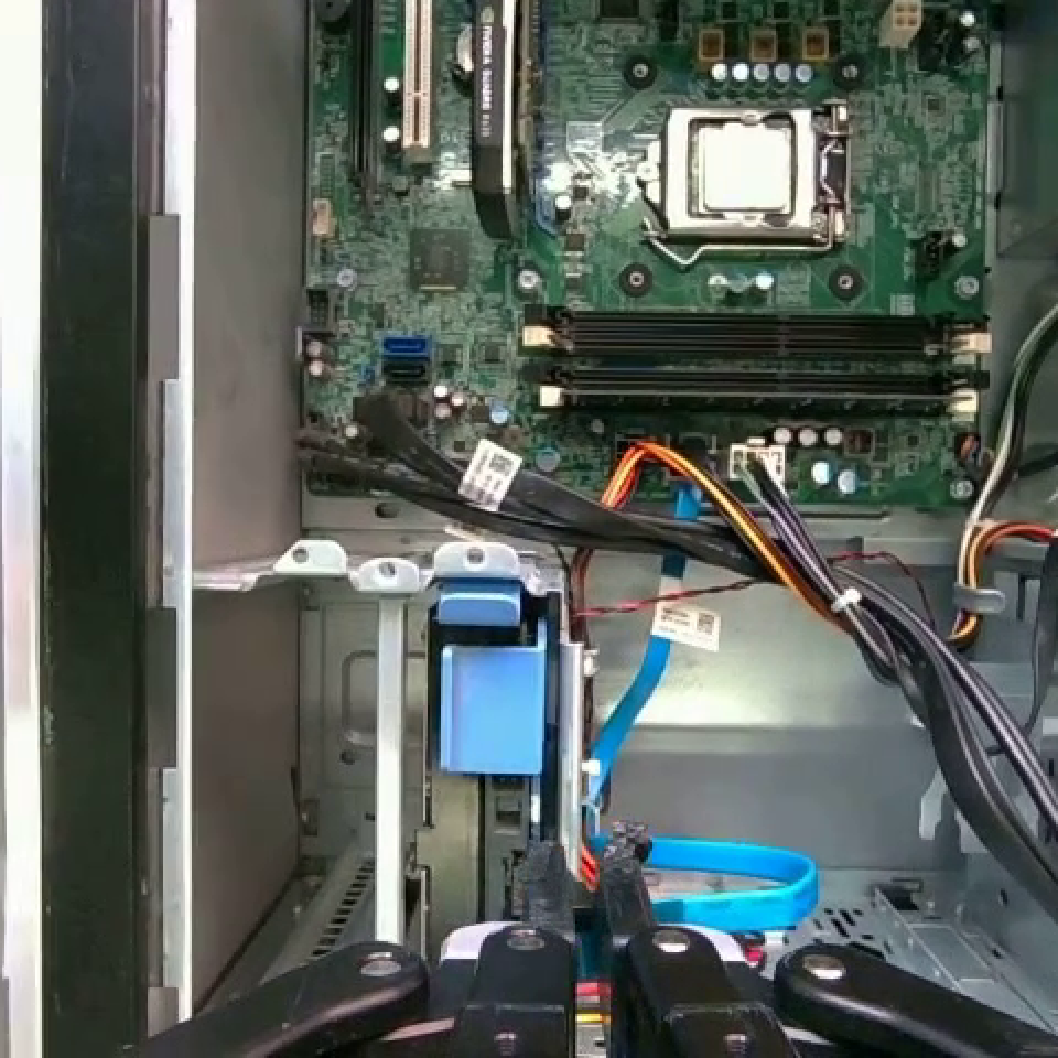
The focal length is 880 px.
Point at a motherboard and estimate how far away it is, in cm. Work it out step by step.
Location: (609, 225)
Edges: (309, 241), (984, 255)
Size in the image = sqrt((984 - 309)**2 + (255 - 241)**2) = 675 px
True size ~ 24.3 cm
Depth = focal length * true size / size in the image = 880 * 24.3 / 675 = 31.7 cm
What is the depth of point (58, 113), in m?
0.16
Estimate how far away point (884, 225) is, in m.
0.31
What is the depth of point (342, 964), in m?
0.10
